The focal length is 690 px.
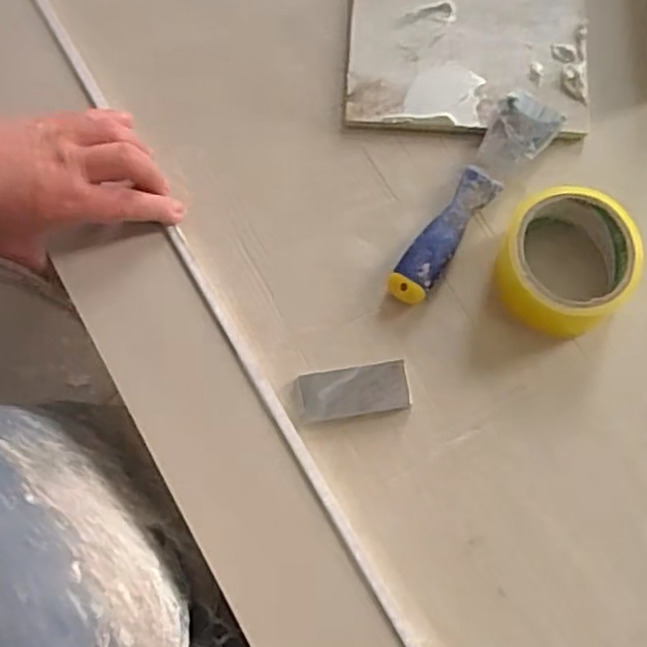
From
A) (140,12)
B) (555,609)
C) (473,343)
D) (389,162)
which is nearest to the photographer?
(555,609)

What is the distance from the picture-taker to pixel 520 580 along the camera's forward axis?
0.446 metres

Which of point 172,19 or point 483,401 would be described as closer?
point 483,401

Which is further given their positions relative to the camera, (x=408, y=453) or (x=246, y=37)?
(x=246, y=37)

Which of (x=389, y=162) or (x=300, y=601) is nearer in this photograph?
(x=300, y=601)

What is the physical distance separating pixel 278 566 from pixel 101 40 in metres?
0.450

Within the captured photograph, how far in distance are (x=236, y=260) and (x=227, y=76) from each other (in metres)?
0.165

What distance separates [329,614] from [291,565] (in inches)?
1.59

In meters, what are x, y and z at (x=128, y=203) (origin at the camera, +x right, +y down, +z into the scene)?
(-0.136, -0.082, 0.501)

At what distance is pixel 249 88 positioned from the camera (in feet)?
1.908

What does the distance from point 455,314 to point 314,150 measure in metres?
0.173

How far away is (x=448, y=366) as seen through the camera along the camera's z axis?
495 millimetres

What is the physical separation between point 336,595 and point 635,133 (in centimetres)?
41.6

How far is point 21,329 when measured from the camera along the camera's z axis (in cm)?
154.1

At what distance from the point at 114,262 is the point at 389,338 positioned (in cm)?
20.9

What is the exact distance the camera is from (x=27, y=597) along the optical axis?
0.283 meters

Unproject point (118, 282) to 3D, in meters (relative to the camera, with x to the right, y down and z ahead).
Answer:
(-0.149, -0.028, 0.516)

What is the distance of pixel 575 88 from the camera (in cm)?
54.2

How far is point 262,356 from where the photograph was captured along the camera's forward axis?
50.0 centimetres

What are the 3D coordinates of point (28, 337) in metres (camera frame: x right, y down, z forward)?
(-0.636, 0.036, 1.532)

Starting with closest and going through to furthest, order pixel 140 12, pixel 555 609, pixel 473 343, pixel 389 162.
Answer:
pixel 555 609, pixel 473 343, pixel 389 162, pixel 140 12

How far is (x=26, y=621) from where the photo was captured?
0.907ft

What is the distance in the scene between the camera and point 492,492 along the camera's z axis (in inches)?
18.36
